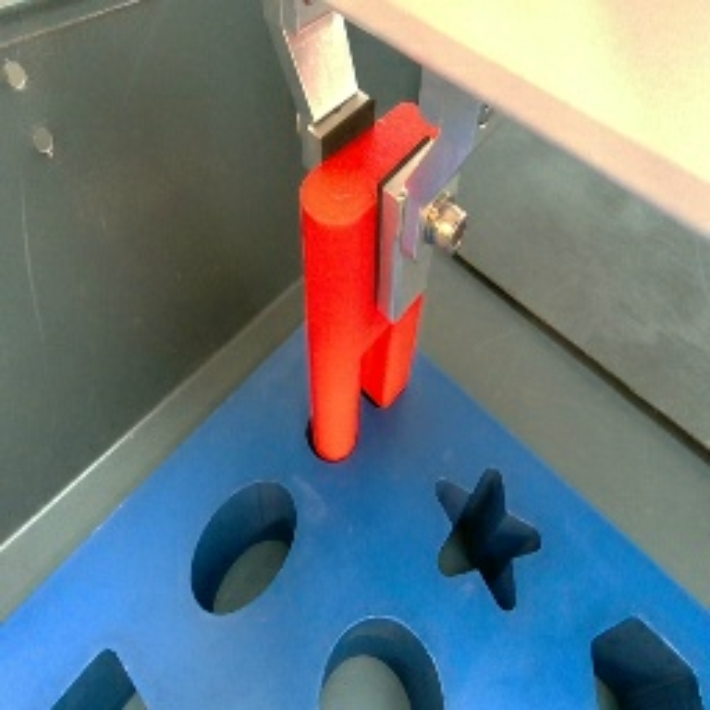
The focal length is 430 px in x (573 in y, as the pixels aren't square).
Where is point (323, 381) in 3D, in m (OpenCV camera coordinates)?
(-0.009, 0.007, 0.156)

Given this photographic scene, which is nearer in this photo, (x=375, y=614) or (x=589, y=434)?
(x=375, y=614)

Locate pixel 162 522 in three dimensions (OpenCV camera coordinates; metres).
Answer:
(-0.071, 0.049, 0.166)

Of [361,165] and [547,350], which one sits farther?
[547,350]

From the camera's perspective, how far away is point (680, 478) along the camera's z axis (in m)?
0.261

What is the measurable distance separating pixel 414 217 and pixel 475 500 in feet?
0.413

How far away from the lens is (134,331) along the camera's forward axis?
225 mm

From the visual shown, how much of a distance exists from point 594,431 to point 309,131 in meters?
0.238

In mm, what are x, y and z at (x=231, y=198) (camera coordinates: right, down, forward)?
(-66, -67, 246)

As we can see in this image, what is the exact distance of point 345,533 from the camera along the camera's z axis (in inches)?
6.75

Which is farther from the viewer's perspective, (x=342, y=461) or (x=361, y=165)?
(x=342, y=461)

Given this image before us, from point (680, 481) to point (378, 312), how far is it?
0.233m

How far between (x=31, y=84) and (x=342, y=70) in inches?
4.98

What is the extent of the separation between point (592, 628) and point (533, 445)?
0.347 ft

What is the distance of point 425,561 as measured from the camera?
0.556 ft

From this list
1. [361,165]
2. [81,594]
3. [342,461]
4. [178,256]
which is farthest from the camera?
[178,256]

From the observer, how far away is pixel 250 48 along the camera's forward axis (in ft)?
0.741

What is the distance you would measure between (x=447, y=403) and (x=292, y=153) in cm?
15.2

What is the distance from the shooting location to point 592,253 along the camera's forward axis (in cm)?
28.6

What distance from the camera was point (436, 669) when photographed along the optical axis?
0.498 feet

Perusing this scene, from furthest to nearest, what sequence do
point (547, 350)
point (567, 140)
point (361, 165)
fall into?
point (547, 350), point (361, 165), point (567, 140)

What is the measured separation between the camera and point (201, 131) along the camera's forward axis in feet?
0.721

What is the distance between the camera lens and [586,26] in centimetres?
6.3
